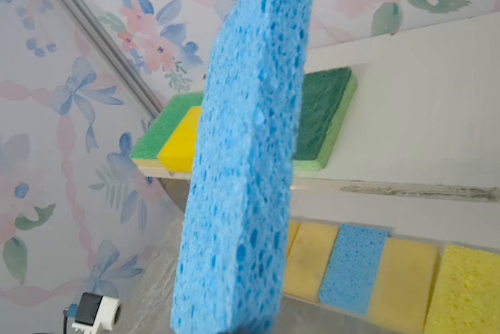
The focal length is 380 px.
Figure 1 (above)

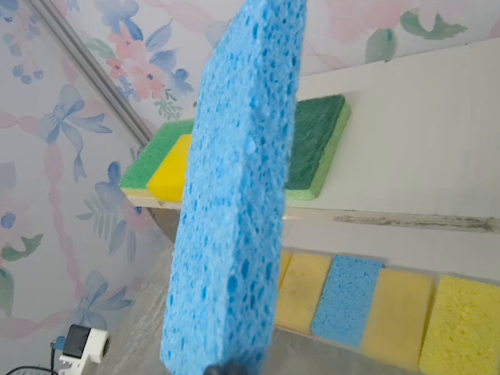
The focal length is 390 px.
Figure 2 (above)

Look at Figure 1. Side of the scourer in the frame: right.
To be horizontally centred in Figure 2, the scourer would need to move left.
